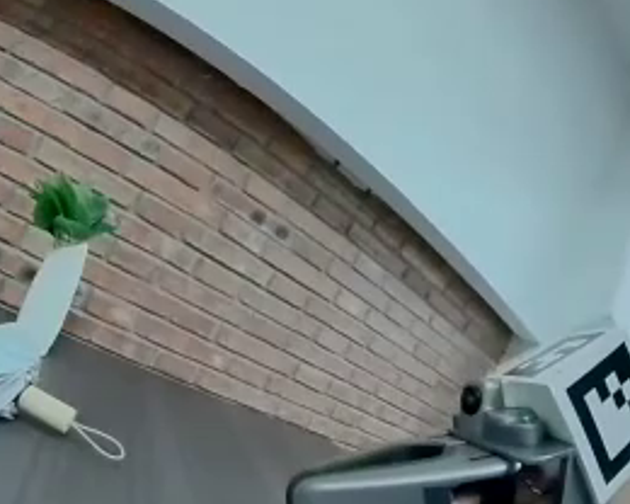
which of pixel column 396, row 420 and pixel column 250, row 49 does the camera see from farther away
pixel column 396, row 420
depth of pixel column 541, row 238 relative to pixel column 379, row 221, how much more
0.167 m
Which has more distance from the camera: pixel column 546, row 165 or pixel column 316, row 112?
pixel column 546, row 165
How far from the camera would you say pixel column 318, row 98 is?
0.835 m
